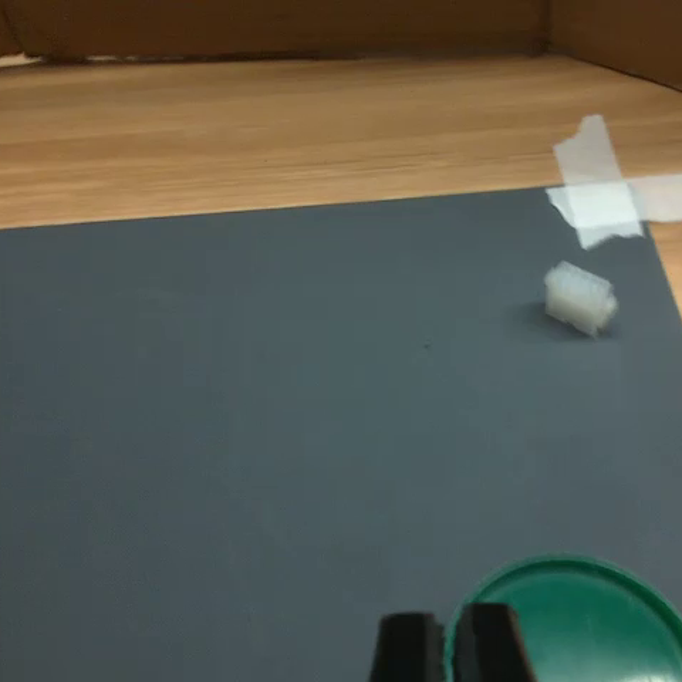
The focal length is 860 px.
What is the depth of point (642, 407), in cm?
35.1
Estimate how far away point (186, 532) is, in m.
0.322
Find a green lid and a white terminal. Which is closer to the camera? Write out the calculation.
Green lid: pixel (596, 625), depth: about 29.5 cm
White terminal: pixel (580, 299), depth: about 36.5 cm
Depths: 29.5 < 36.5
Closer: green lid
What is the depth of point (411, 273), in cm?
40.1
